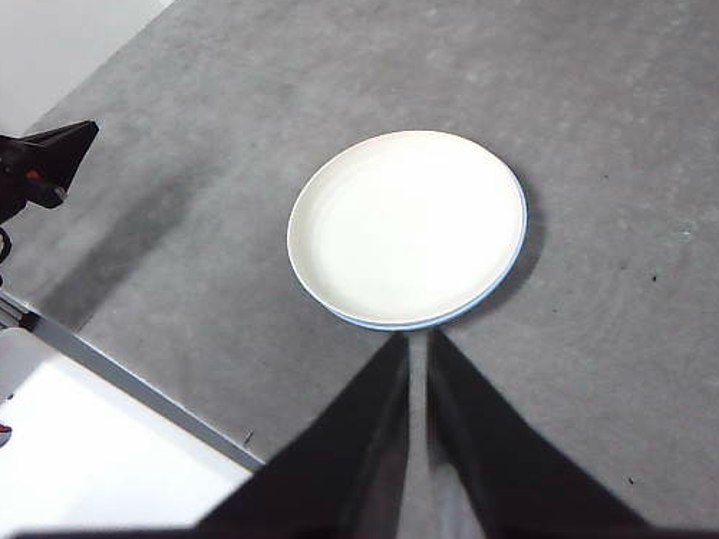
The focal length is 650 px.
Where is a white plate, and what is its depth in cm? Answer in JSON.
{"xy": [408, 226], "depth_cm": 56.6}
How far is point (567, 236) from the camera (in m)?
0.529
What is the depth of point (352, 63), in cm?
74.2
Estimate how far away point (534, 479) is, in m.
0.074
